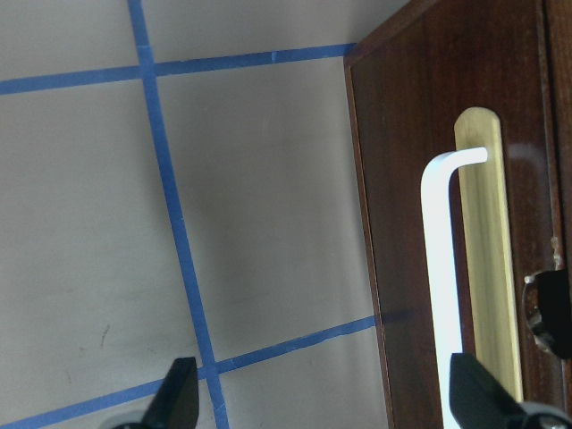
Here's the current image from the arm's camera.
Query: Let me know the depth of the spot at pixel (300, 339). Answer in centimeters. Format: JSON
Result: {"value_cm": 35.2}
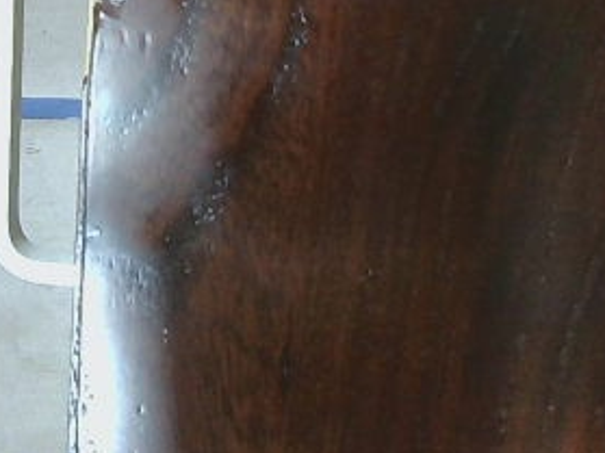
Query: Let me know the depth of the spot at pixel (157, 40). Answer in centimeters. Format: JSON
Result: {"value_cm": 24.1}
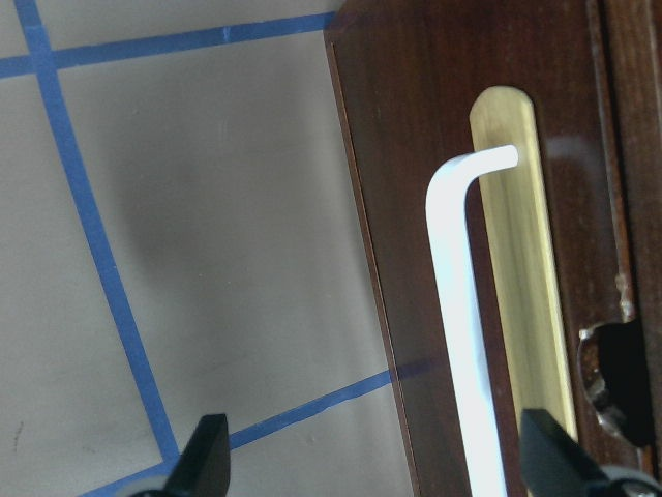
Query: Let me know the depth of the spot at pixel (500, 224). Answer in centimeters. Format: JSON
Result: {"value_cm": 17.5}
